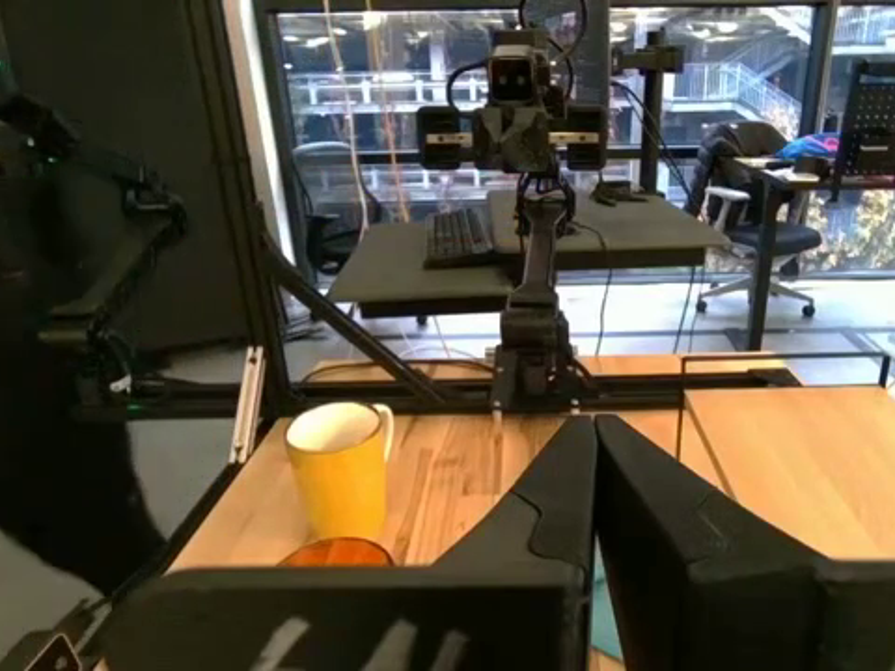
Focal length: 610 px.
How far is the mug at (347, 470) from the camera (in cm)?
57.6
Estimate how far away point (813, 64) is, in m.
3.373
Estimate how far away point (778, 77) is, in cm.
343.3
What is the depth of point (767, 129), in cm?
326.1
